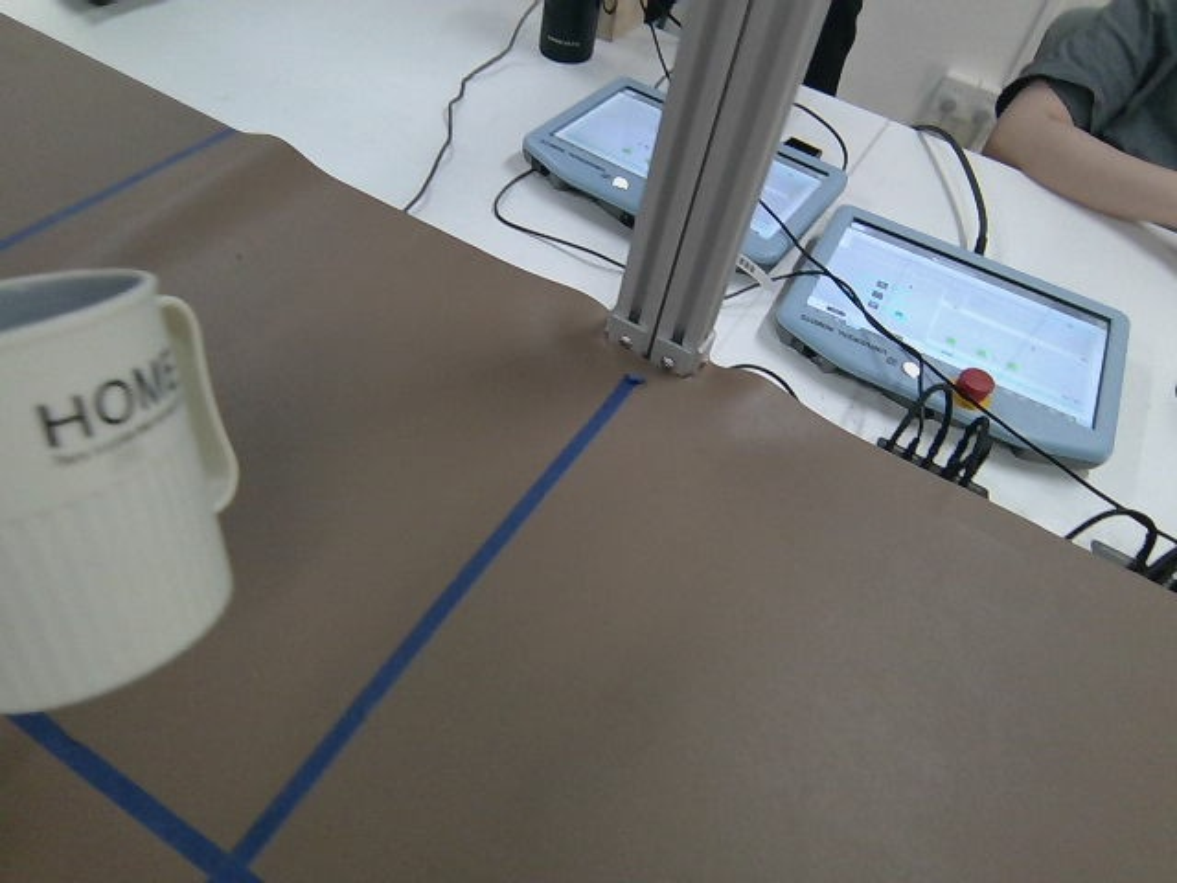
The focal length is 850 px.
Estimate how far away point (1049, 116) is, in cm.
104.4
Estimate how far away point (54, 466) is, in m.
0.201
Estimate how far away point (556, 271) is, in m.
0.795
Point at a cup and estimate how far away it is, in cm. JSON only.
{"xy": [116, 455], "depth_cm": 21.1}
